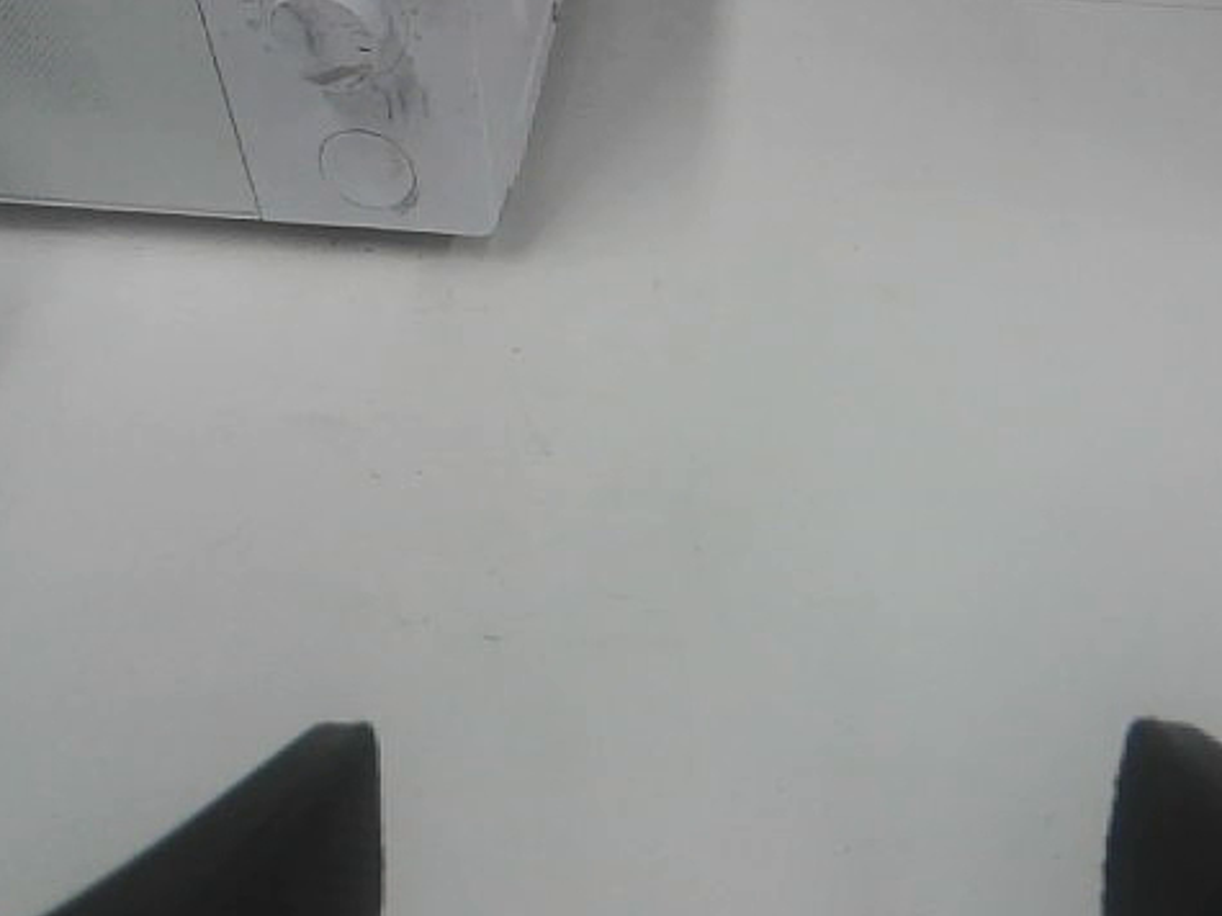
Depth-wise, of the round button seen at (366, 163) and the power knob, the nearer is the power knob.
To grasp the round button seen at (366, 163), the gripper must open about 3 centimeters.
